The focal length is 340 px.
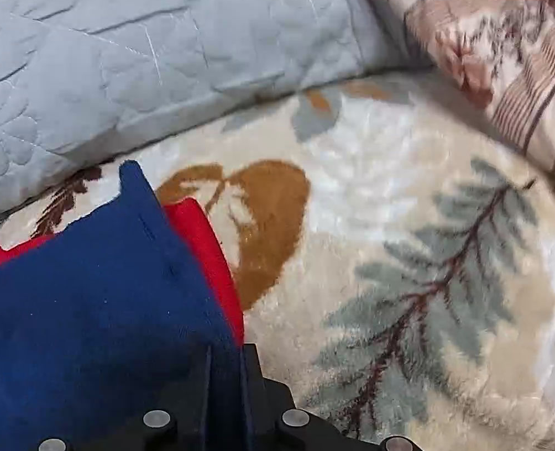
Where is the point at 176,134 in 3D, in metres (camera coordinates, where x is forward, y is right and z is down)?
(0.257, -0.078, -0.074)

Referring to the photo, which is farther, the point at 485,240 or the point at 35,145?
the point at 35,145

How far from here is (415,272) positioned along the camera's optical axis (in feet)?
0.460

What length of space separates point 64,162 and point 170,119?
0.090 metres

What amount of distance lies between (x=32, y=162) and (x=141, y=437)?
0.240 meters

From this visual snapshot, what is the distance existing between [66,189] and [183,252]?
6.52 inches

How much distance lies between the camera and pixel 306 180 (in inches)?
7.60

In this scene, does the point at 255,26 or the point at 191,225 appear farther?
the point at 255,26

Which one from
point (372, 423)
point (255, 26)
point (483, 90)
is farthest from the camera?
point (255, 26)

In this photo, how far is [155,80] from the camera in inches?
8.84

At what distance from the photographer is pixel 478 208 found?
154mm

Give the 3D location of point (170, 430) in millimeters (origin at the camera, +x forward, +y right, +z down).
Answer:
(66, -24, 48)

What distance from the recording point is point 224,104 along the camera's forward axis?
0.256 m

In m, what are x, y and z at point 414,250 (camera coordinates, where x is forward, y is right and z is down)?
(0.148, 0.064, 0.010)

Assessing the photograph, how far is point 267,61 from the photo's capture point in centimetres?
24.8

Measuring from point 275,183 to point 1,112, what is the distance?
8.49 inches

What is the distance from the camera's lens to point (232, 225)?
181 mm

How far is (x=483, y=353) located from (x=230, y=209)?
0.475 feet

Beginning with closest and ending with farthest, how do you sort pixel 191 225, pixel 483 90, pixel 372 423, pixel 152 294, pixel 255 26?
pixel 372 423, pixel 152 294, pixel 191 225, pixel 483 90, pixel 255 26

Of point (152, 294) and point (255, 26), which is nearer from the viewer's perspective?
point (152, 294)

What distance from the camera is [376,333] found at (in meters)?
0.127

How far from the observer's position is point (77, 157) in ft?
0.748

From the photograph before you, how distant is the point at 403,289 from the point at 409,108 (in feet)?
0.508
